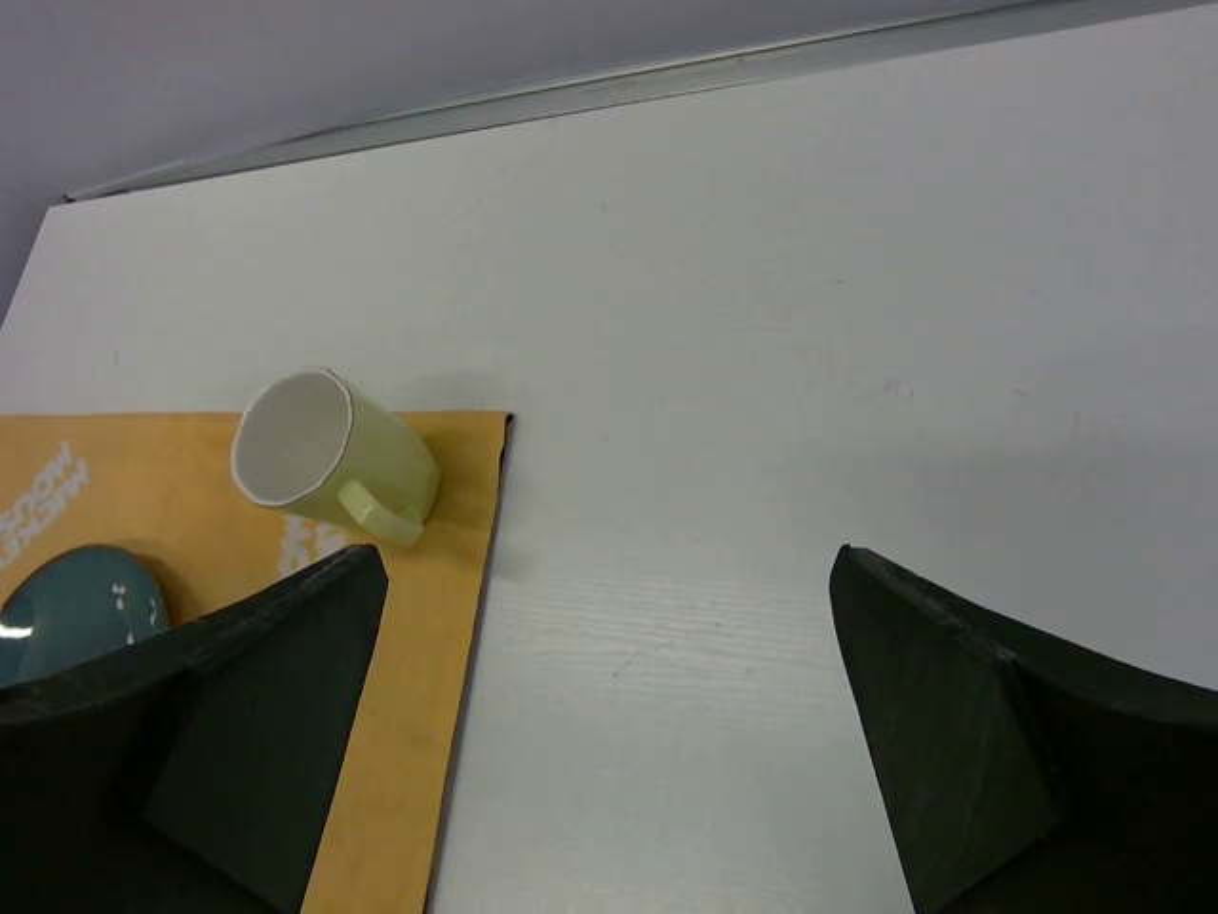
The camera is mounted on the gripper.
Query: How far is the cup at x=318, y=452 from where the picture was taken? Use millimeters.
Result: About 429mm.
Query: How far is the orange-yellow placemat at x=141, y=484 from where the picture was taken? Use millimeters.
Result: About 601mm.
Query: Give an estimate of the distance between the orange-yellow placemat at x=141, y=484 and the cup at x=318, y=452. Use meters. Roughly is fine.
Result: Around 0.27m.
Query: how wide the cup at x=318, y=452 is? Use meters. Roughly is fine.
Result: Close to 0.07m.
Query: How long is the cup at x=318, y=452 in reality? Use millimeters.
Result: close to 121mm
